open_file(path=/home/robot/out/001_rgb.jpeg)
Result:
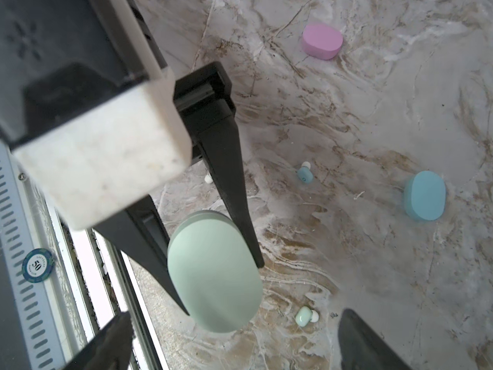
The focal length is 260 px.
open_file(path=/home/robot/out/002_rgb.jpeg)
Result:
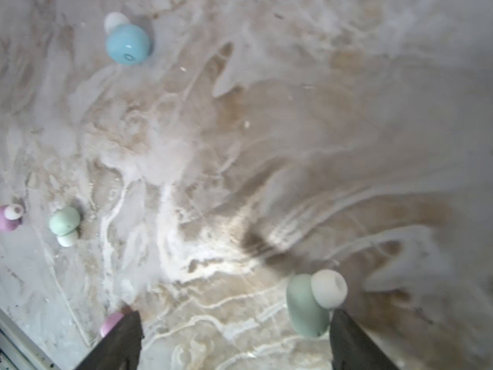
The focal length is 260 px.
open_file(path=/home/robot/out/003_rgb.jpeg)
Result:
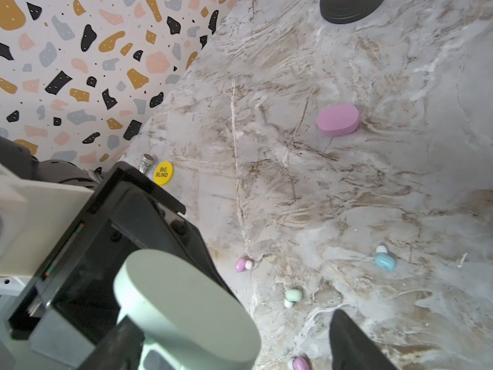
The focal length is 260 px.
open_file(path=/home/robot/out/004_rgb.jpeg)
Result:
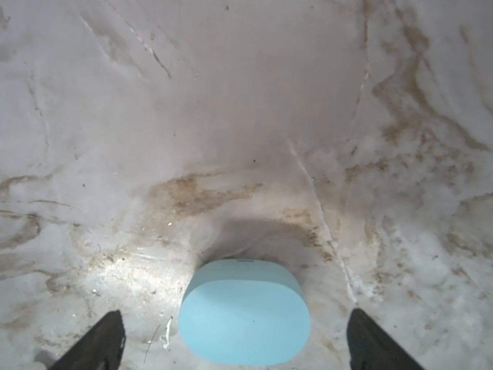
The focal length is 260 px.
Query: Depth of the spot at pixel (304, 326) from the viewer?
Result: 11.7 cm.
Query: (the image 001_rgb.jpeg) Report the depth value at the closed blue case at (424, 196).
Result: 33.4 cm.
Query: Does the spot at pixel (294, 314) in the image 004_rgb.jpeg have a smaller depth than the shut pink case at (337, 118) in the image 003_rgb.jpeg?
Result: Yep.
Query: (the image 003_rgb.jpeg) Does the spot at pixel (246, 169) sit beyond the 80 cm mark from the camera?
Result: Nope.
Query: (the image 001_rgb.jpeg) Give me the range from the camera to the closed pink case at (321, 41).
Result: 38.1 cm.
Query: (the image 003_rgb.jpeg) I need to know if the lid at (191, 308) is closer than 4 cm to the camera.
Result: Nope.
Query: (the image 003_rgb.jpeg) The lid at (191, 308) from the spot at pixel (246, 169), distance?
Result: 37.8 cm.
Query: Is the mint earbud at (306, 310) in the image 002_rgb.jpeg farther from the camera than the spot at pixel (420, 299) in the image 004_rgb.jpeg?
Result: Nope.
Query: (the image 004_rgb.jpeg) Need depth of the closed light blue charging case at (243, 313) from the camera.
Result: 11.5 cm.
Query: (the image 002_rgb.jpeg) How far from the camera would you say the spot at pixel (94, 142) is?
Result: 15.5 cm.
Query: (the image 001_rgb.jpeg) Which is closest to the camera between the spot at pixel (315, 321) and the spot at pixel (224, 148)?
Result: The spot at pixel (224, 148).
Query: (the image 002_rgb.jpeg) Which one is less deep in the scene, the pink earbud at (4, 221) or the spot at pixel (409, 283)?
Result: The spot at pixel (409, 283).
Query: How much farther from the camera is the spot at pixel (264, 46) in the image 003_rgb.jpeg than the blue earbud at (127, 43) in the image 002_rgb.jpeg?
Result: 42.8 cm.
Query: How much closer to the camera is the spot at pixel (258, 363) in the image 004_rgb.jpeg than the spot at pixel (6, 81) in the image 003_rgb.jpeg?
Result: 35.9 cm.
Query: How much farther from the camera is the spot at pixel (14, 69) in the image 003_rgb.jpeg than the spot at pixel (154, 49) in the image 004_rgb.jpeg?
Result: 36.3 cm.
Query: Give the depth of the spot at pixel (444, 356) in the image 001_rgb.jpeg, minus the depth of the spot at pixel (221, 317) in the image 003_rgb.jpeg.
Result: 22.3 cm.
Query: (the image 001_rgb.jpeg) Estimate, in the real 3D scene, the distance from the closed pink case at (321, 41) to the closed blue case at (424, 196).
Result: 24.1 cm.
